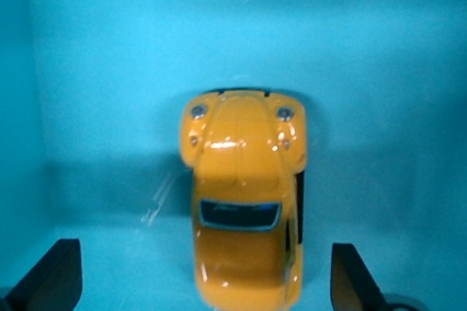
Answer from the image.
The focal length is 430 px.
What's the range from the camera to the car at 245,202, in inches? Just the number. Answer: 6.1
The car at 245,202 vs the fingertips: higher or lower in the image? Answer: higher
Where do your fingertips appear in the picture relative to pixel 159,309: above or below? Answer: above
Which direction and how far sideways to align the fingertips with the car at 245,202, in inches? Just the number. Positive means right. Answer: 0.6
